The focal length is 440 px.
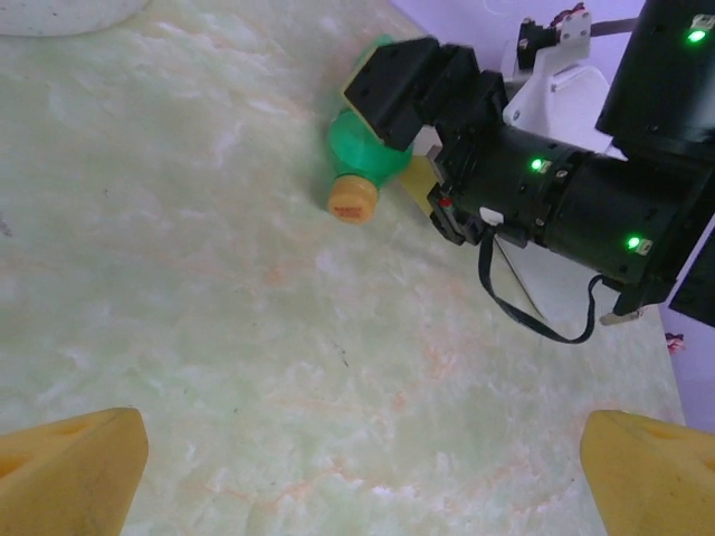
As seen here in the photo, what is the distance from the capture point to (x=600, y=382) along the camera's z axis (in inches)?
19.48

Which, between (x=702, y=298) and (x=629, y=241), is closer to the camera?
(x=702, y=298)

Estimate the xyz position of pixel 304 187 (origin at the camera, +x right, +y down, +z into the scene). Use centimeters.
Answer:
(-3.7, -5.6, 30.4)

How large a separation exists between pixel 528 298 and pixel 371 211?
0.788 feet

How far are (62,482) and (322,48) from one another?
0.36m

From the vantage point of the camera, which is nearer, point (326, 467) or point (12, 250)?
point (12, 250)

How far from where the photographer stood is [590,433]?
9.4 centimetres

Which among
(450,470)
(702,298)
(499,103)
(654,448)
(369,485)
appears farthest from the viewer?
(450,470)

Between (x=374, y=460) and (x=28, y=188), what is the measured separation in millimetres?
238

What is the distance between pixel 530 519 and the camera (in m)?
0.35

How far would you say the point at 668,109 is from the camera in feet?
0.58

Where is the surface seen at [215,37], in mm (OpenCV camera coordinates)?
(-96, -155, 294)

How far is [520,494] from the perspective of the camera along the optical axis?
351 millimetres

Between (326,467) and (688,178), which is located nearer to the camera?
(688,178)

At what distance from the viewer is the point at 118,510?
8.5cm

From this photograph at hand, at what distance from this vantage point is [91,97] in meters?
0.23

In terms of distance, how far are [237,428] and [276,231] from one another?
11.9 centimetres

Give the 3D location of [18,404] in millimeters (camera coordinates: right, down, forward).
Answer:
(-137, 55, 175)

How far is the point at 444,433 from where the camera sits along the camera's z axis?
318 millimetres

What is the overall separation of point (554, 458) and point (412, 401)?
0.601ft

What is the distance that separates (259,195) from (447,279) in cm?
17.7

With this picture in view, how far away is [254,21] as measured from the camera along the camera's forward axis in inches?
12.65

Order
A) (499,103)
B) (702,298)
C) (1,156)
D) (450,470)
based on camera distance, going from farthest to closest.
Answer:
(450,470)
(499,103)
(1,156)
(702,298)
